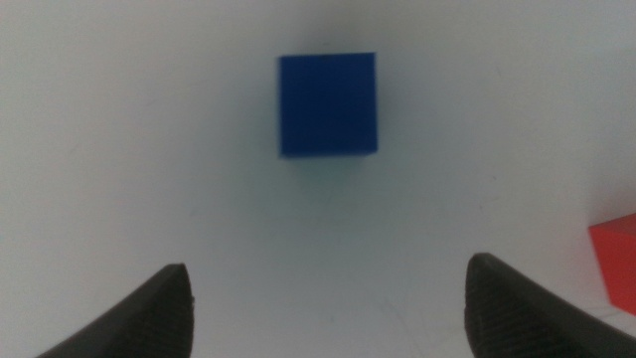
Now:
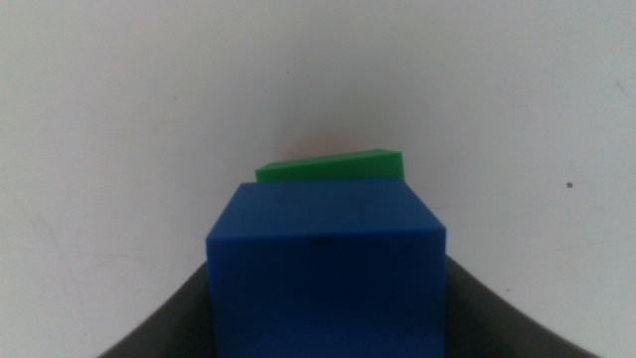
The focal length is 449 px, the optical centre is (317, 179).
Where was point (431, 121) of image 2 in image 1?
out of view
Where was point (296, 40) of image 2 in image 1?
[605, 113]
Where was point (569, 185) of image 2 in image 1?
out of view
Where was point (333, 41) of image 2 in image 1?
[633, 110]
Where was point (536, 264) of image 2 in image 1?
out of view
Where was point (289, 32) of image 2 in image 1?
[598, 107]
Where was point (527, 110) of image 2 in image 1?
out of view
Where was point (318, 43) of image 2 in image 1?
[622, 113]
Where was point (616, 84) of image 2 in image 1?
out of view
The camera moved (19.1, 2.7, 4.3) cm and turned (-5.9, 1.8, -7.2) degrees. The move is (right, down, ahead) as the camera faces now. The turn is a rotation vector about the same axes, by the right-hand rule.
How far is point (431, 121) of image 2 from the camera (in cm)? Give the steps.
In image 1: out of view, so can't triangulate
Depth by eye ≈ 25.9 cm
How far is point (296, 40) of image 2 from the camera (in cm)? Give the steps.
In image 1: (605, 113)
Lens distortion: small
Without the rotation = (605, 113) rotated by (5.9, -1.8, 7.2) degrees = (599, 103)
Disparity in x = 599 − 296 = 303 px
Pixels from centre = 599 − 317 = 282 px
Depth = (focal length × move right − pixels from centre × move ahead) / disparity = (449 × 19.1 − 282 × 4.3) / 303 = (8575.9 − 1212.6) / 303 = 7363.3 / 303 = 24.3 cm
